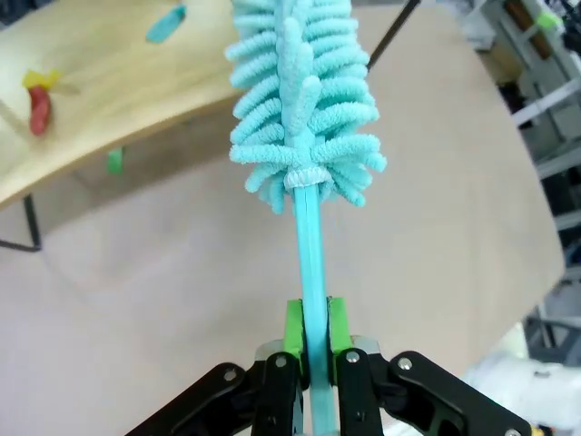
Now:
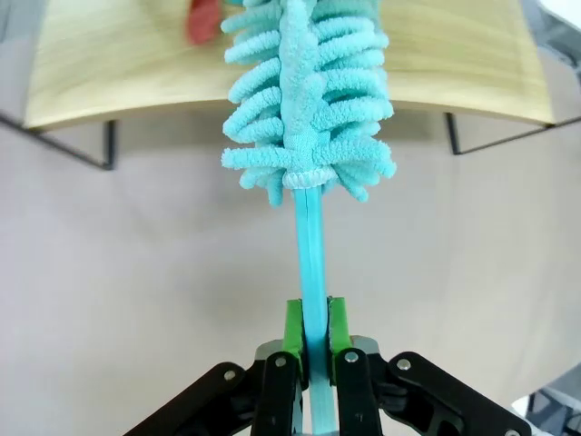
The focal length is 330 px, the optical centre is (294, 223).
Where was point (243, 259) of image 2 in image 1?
[154, 288]
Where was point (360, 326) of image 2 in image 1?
[278, 317]
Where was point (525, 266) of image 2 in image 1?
[441, 209]
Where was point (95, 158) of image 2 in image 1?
[24, 243]
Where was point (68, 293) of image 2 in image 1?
[35, 359]
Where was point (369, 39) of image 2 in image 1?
moved
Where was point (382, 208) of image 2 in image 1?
[261, 206]
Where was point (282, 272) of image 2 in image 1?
[189, 289]
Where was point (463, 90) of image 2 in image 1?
hidden
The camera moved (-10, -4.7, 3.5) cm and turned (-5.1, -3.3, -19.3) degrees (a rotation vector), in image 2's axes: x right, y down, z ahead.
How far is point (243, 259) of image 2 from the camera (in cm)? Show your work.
Match in image 1: (154, 288)
Lens distortion: too large to triangulate
Estimated depth ≈ 32.7 cm
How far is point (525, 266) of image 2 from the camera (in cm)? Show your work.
Match in image 1: (441, 209)
Lens distortion: too large to triangulate
Estimated depth ≈ 40.1 cm
